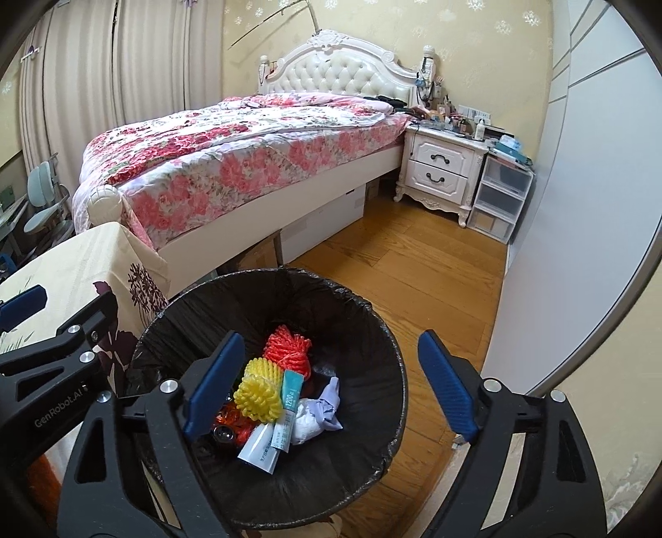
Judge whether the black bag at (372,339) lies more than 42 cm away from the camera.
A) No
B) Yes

A

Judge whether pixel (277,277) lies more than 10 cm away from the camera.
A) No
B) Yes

B

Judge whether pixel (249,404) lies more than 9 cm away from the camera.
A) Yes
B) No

A

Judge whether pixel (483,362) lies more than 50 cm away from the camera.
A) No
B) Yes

B

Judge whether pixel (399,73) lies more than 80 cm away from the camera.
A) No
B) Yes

B

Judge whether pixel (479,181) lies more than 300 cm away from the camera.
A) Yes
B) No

B

